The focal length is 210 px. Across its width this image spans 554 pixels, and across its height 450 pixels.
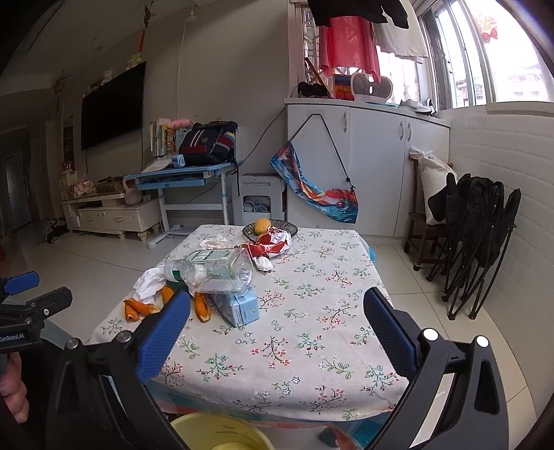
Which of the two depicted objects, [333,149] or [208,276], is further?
[333,149]

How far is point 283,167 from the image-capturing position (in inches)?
50.35

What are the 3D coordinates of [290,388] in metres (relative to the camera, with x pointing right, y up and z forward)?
(0.016, -0.177, 0.195)

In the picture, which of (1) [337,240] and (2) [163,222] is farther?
(2) [163,222]

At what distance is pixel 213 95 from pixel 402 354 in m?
1.836

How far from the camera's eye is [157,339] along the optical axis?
69 millimetres

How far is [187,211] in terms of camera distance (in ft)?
5.775

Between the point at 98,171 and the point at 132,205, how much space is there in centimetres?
107.2

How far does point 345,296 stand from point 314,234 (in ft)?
0.902

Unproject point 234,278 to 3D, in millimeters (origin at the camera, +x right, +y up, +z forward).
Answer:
(-57, -61, 276)

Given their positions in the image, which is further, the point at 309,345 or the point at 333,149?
the point at 333,149

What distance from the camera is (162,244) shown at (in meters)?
1.509

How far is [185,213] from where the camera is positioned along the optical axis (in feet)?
5.831

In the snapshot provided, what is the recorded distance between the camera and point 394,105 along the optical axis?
111.4cm

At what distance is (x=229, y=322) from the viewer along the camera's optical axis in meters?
0.301

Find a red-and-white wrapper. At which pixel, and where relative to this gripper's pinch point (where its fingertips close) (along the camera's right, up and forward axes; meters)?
(272, 244), offset (-0.012, 0.008, 0.359)

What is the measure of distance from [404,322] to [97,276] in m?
1.628

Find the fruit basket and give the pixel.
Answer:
(282, 227)

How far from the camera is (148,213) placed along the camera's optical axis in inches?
60.28
